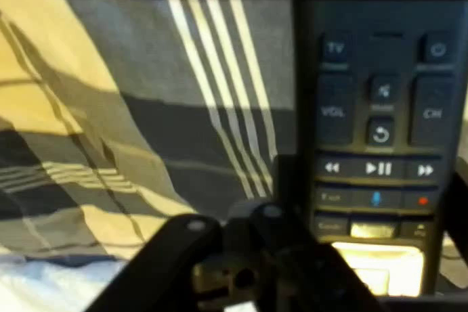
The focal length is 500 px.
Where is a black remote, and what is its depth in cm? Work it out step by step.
Location: (383, 32)
Opposite edges: (298, 137), (458, 138)
Apparent size = sqrt((458 - 298)**2 + (138 - 137)**2) = 160 px
Actual size ~ 4.5 cm
Depth = focal length * actual size / apparent size = 500 * 4.5 / 160 = 14.1 cm
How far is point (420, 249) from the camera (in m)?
0.15
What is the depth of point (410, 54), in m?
0.13
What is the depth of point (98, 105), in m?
0.33
